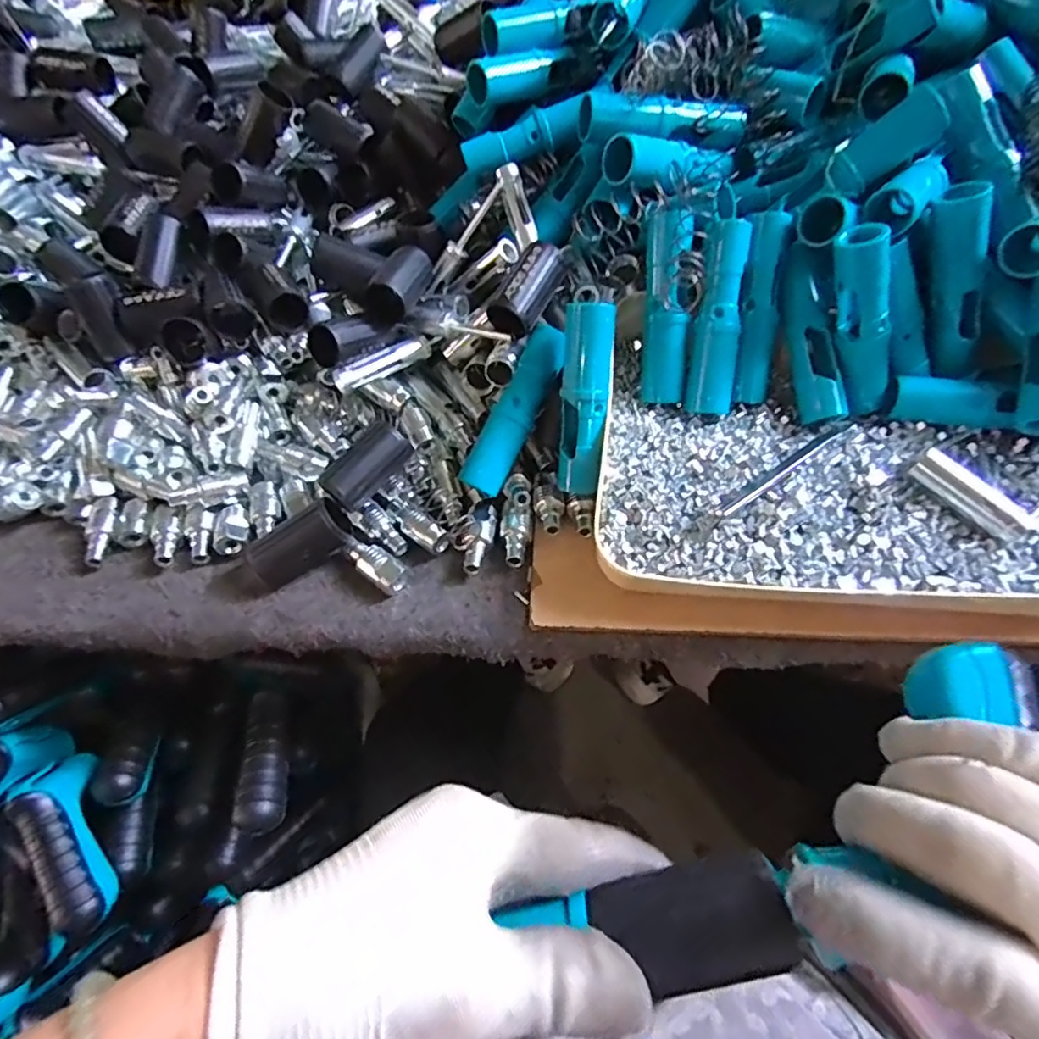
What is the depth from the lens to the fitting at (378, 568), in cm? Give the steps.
Opposite edges: (350, 542), (403, 588)
True size parallel to the image plane ≈ 4.7 cm
Apparent size = √((403 - 350)² + (588 - 542)²) = 70 px
Focal length ≈ 600 px
Distance = focal length × true size / apparent size = 600 × 4.7 / 70 = 40.3 cm
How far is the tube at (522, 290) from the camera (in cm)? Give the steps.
Opposite edges: (559, 248), (499, 331)
True size parallel to the image plane ≈ 7.2 cm
Apparent size = √((559 - 499)² + (331 - 248)²) = 102 px
Distance = focal length × true size / apparent size = 600 × 7.2 / 102 = 42.4 cm
